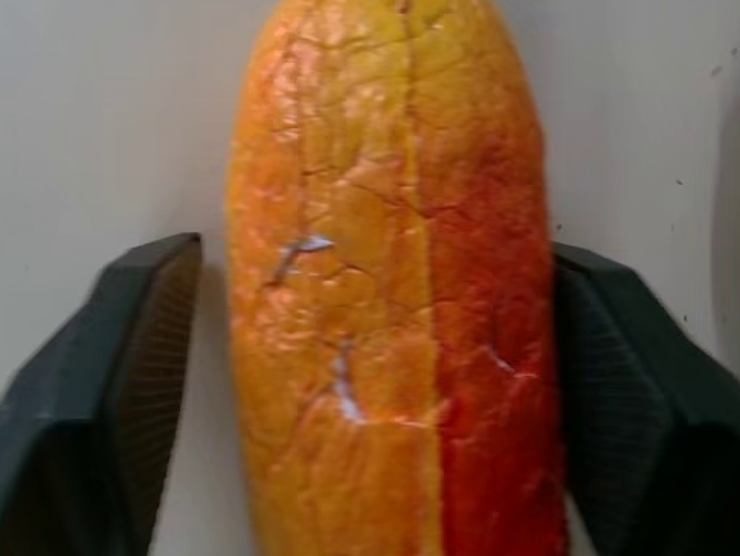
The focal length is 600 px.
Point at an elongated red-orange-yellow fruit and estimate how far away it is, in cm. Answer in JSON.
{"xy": [391, 255], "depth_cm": 6.8}
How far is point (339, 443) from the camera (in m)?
0.07
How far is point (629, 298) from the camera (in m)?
0.07
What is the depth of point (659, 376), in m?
0.06
